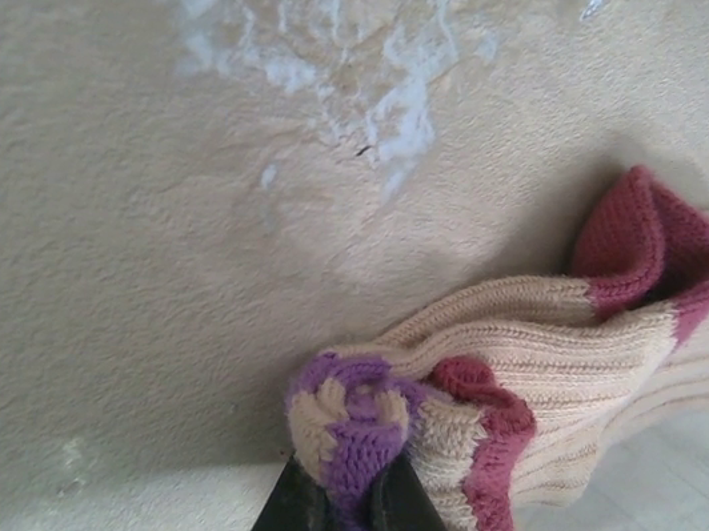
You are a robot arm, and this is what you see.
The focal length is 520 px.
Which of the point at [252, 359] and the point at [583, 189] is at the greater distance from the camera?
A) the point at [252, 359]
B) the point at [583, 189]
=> B) the point at [583, 189]
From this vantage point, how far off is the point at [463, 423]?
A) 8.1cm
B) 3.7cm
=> A) 8.1cm
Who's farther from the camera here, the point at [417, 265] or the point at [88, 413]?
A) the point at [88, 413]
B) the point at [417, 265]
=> B) the point at [417, 265]
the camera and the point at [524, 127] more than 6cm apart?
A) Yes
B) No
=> A) Yes
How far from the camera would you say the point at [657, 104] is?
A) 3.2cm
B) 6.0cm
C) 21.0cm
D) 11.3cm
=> D) 11.3cm
